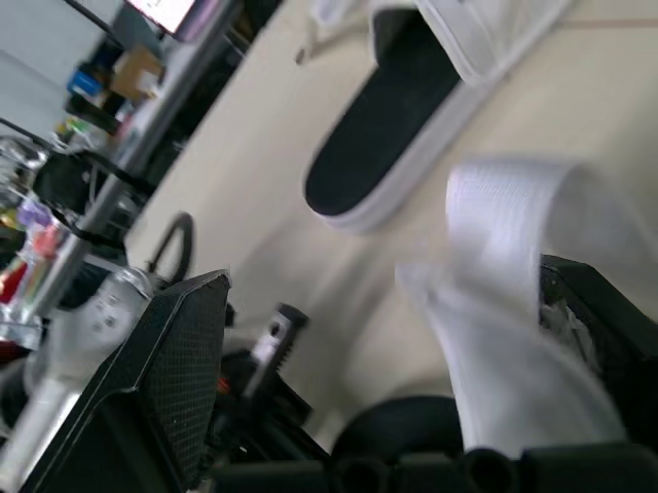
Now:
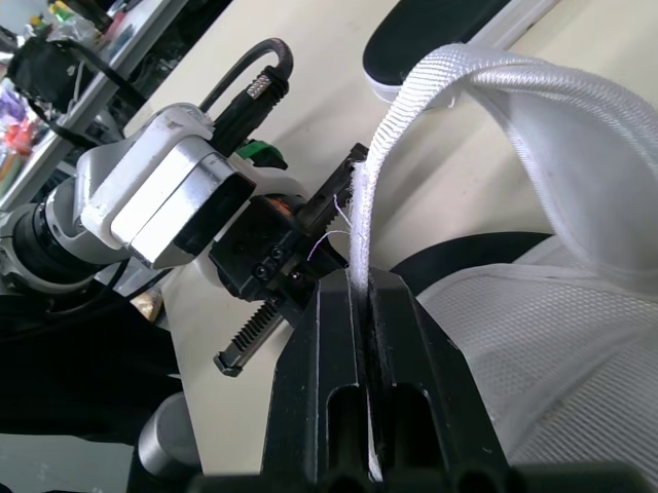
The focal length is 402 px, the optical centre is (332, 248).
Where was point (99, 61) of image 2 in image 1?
[110, 164]
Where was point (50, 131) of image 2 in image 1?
[72, 235]
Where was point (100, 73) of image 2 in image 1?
[111, 175]
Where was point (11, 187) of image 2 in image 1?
[40, 291]
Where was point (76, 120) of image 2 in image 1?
[93, 221]
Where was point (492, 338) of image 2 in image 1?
out of view
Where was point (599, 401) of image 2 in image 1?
out of view
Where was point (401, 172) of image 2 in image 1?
[357, 297]
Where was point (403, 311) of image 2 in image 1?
on the gripper
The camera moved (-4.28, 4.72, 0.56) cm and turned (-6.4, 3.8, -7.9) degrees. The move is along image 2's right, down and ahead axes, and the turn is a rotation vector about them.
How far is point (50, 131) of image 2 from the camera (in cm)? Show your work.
In image 1: (72, 235)
Lens distortion: small
Without the rotation = (72, 235) rotated by (6.4, -3.8, 7.9) degrees = (36, 148)
Disparity in y = 148 - 131 = 17 px
Pixels from centre = 148 - 248 = -100 px
Depth = (focal length * move down - pixels from centre * move ahead) / disparity = (402 * 4.72 - (-100) * 0.56) / 17 = (1897.44 - (-56)) / 17 = 1953.44 / 17 = 114.9 cm
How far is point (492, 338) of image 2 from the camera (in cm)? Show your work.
In image 1: out of view, so can't triangulate
Depth by eye ~ 12.5 cm
